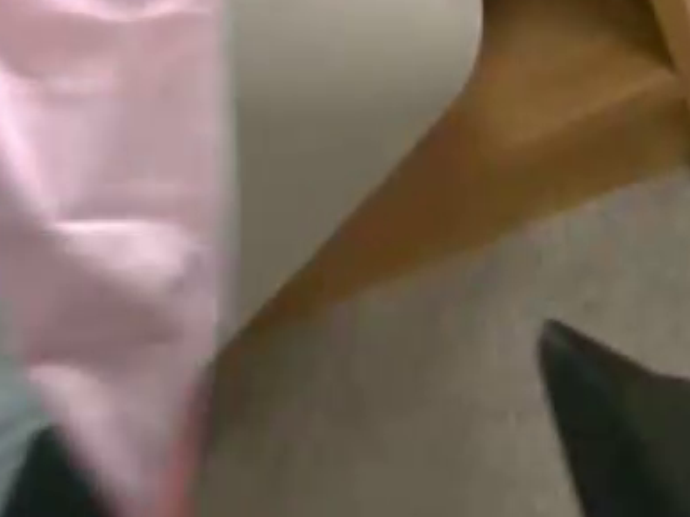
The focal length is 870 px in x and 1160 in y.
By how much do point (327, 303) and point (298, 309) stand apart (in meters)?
0.024

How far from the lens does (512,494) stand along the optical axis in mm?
458

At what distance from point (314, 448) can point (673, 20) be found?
0.913 ft

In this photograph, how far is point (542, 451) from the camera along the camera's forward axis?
1.495 feet

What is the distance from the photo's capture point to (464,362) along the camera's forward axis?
0.502 meters

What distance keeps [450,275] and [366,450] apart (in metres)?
0.094

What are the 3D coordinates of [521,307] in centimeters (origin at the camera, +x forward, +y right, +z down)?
(49.3, 9.9, 2.1)

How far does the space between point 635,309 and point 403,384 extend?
0.139 m

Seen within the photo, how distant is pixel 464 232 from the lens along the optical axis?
1.691 ft

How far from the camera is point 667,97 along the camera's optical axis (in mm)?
424

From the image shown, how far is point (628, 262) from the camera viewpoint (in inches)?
18.23

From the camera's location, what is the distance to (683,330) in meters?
0.432

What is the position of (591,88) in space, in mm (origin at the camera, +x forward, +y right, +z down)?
(440, 122, -63)

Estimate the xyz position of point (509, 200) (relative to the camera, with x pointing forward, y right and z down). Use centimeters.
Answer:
(49.0, 9.1, -2.4)

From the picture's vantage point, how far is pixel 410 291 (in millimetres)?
541

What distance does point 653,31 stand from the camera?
1.412 ft
